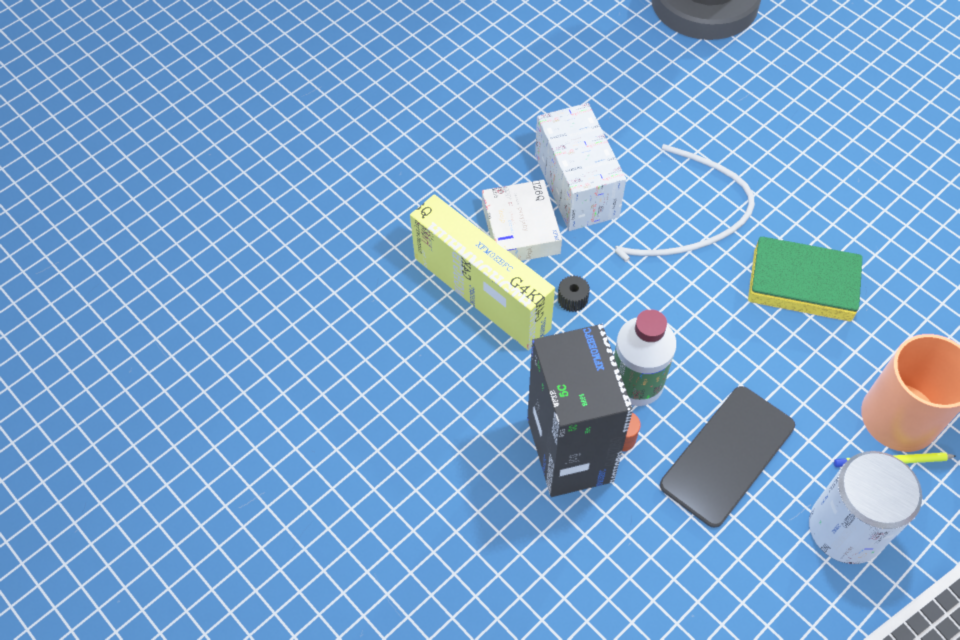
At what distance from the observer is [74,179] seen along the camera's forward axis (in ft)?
4.14

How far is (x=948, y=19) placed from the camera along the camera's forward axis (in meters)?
1.38

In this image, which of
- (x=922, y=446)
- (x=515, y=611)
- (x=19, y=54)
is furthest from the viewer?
(x=19, y=54)

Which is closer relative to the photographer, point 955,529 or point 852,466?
point 852,466

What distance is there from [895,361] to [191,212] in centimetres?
79.5

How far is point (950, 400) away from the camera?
1.05 meters

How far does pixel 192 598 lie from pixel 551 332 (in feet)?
1.51

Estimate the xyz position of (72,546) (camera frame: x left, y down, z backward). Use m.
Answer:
(0.402, 0.224, -1.030)

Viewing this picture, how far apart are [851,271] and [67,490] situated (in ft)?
2.83

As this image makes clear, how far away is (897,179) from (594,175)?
381 millimetres

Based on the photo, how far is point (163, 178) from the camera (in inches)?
49.67

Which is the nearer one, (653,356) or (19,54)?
(653,356)

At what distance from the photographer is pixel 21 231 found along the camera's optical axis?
122.4cm

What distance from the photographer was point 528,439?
1.08 m

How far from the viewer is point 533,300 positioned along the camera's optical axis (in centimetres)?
106.6

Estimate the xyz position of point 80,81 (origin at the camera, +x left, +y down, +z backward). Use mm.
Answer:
(515, -307, -1344)

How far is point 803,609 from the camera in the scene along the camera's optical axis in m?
0.99

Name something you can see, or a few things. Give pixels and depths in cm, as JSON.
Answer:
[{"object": "can", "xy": [865, 507], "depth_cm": 92.5}]
